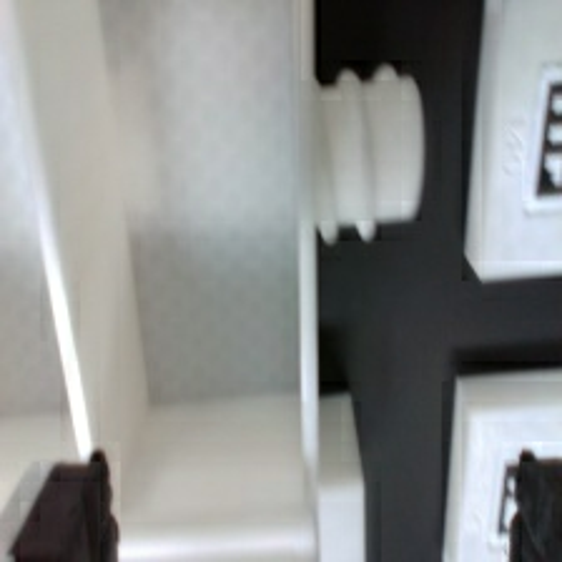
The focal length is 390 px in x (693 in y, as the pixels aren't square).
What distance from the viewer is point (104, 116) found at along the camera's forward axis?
0.399ft

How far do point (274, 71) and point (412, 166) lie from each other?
0.051m

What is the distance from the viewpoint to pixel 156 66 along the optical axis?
0.408 feet

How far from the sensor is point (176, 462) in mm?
135

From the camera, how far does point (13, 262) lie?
14.0 cm

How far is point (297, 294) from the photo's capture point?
5.59 inches

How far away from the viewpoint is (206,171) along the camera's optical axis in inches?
5.18

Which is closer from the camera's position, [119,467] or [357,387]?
[119,467]

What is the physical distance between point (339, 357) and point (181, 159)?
0.226 ft

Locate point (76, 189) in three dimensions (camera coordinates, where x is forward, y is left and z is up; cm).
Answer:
(10.5, 5.5, 1.3)

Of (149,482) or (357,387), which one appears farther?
(357,387)

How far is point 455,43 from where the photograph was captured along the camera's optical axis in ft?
0.401

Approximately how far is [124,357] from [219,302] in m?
0.033

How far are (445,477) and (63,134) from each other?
5.87 inches

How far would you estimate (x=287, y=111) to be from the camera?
127mm

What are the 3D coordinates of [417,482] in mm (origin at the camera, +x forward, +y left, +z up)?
(160, -53, -47)

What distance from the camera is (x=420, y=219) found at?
5.33 inches

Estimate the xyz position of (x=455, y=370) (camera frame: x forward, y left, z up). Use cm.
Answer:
(14.8, -6.4, -2.0)

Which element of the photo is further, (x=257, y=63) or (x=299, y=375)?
(x=299, y=375)

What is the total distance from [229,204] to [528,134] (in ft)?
0.303

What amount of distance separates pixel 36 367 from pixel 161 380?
47mm
